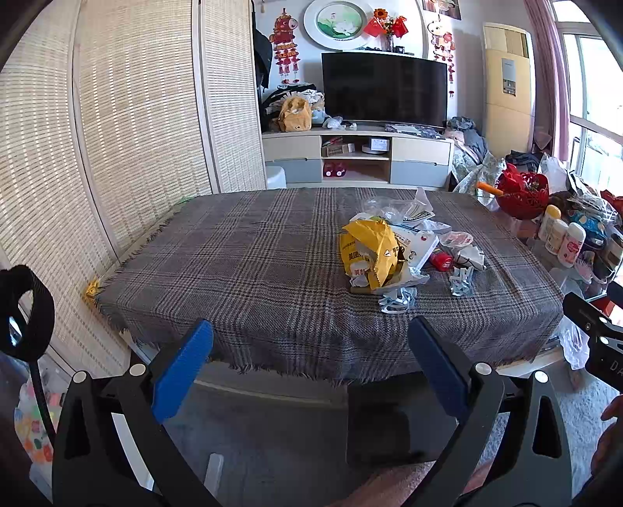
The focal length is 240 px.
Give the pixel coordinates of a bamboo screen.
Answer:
(117, 137)

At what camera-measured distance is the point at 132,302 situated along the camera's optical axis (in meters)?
0.347

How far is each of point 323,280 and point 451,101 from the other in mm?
2228

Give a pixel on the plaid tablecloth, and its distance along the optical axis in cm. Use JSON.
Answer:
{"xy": [253, 265], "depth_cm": 42.6}

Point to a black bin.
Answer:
[389, 421]

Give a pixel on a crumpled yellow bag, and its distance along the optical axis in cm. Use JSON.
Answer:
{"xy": [368, 250], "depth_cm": 31.3}

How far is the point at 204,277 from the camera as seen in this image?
0.404 metres

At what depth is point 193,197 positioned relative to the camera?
0.770 m

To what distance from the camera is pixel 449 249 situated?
39.3cm

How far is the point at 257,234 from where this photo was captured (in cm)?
51.8

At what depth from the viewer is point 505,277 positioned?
33.9 cm

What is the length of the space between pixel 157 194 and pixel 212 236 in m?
0.405

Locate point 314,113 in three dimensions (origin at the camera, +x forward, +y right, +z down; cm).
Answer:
(165.9, 2.1, -108.1)

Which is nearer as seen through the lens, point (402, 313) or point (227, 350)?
point (402, 313)

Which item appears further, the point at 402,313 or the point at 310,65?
the point at 310,65

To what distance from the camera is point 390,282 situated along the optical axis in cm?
31.0

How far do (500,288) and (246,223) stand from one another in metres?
0.560

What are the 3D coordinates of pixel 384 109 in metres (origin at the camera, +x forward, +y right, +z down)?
(1.661, 0.594, -1.171)

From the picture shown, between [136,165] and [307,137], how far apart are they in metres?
1.207

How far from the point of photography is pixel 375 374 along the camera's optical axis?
1.164 ft

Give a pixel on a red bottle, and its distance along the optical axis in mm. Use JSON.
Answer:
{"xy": [442, 260], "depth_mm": 365}

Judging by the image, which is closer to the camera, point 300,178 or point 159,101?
point 159,101
